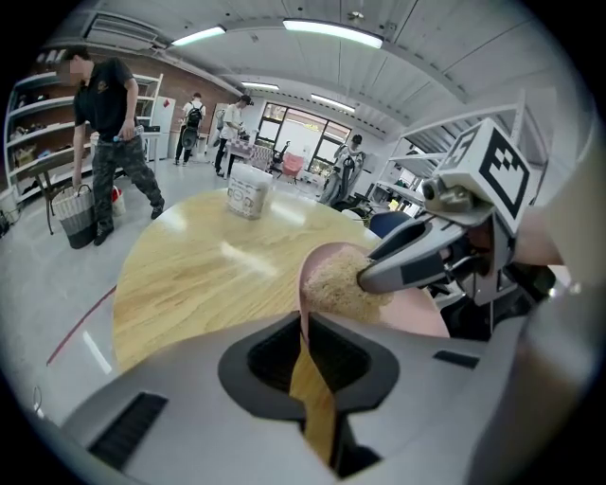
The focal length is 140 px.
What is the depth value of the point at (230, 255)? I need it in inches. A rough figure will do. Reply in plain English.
The depth of the point at (230, 255) is 7 inches.
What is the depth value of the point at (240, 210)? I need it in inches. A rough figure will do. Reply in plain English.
The depth of the point at (240, 210) is 9 inches.
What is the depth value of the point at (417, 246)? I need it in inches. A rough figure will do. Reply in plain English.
The depth of the point at (417, 246) is 4 inches.
